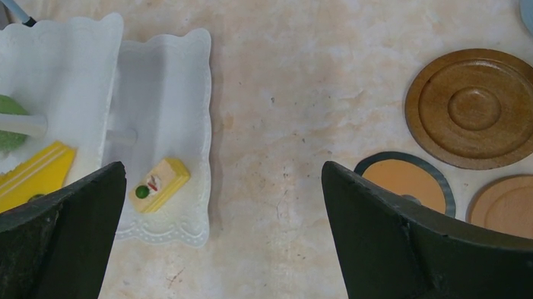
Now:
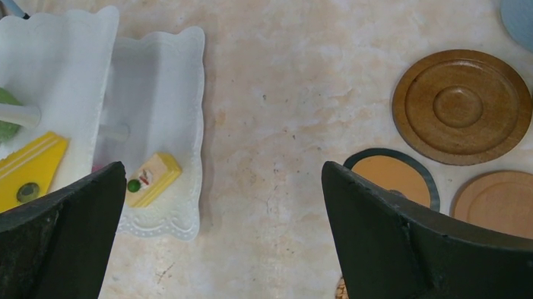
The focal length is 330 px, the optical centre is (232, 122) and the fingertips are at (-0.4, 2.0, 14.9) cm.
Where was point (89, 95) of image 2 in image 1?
[95, 104]
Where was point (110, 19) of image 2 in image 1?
[114, 26]
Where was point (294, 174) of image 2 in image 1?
[305, 179]
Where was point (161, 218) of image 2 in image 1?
[171, 224]
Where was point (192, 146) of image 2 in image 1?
[200, 151]
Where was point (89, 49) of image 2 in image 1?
[94, 58]
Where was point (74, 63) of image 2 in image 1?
[80, 71]
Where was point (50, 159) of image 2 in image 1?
[58, 170]
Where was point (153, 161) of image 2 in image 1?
[162, 166]
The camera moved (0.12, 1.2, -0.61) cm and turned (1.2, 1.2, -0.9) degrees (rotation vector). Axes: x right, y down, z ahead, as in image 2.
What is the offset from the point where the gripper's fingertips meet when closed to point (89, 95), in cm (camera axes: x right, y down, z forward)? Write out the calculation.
In image 1: (95, 104)
Lens distortion: small
With the camera's turn undone = (95, 104) rotated by (-1.2, -1.2, 0.9) degrees = (87, 109)
Disparity in y = 109 - 95 = 14 px
Pixels from centre = 109 - 122 = -13 px
Depth = (focal length * move down - pixels from centre * move ahead) / disparity = (330 * 1.2 - (-13) * (-0.61)) / 14 = (396 - 7.93) / 14 = 388.07 / 14 = 27.7 cm
Right of the camera = (x - centre x) * depth / focal length = (89 - 232) * 27.7 / 330 = -12.0 cm
Down from the camera = (y - centre y) * depth / focal length = (95 - 122) * 27.7 / 330 = -2.3 cm
From the fingertips = (right, down, depth) - fingertips = (-12.0, -2.3, 27.7) - (-0.4, 2.0, 14.9) = (-11.6, -4.3, 12.8) cm
Between the fingers? no
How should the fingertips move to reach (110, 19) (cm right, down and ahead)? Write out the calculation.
In image 1: (114, 26)
Lens distortion: small
With the camera's turn undone = (114, 26) rotated by (-1.2, -1.2, 0.9) degrees = (108, 31)
Disparity in y = 31 - 19 = 12 px
Pixels from centre = 31 - 122 = -91 px
Depth = (focal length * move down - pixels from centre * move ahead) / disparity = (330 * 1.2 - (-91) * (-0.61)) / 12 = (396 - 55.51) / 12 = 340.49 / 12 = 28.4 cm
Right of the camera = (x - centre x) * depth / focal length = (110 - 232) * 28.4 / 330 = -10.5 cm
Down from the camera = (y - centre y) * depth / focal length = (19 - 122) * 28.4 / 330 = -8.9 cm
From the fingertips = (right, down, depth) - fingertips = (-10.5, -8.9, 28.4) - (-0.4, 2.0, 14.9) = (-10.1, -10.9, 13.5) cm
Between the fingers? no
